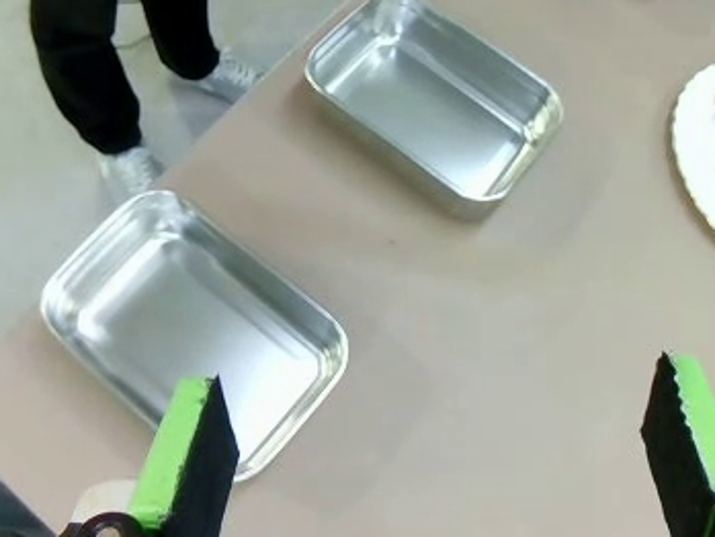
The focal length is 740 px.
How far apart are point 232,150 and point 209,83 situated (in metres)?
1.039

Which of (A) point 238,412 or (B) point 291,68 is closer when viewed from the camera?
(A) point 238,412

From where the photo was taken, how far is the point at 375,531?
0.482 m

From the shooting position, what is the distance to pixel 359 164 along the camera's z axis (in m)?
0.573

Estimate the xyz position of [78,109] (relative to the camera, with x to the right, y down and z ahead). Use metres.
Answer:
(-0.473, -0.259, 1.174)

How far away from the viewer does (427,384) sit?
521mm

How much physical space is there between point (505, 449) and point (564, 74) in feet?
1.097

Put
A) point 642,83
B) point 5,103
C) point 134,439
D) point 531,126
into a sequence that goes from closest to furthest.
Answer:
point 134,439 → point 531,126 → point 642,83 → point 5,103

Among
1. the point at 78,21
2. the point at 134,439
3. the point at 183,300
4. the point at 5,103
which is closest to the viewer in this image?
the point at 134,439

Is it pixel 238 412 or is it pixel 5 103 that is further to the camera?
pixel 5 103

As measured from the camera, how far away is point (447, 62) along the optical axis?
596 mm

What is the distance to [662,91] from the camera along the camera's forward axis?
63.6 centimetres

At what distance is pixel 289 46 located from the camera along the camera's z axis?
162.4 centimetres

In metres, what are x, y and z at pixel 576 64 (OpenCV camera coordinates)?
(0.199, -0.183, 0.635)

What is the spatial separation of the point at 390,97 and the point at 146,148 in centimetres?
98.1

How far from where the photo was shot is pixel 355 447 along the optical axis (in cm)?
50.1

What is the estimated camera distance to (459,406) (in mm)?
518

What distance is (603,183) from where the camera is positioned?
59.4 cm

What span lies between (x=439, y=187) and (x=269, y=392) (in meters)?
0.190

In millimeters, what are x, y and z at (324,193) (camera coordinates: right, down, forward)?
(-25, -57, 563)

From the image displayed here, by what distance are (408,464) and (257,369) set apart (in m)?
0.123

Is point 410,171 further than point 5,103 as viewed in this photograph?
No

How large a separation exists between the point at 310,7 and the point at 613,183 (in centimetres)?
124.3
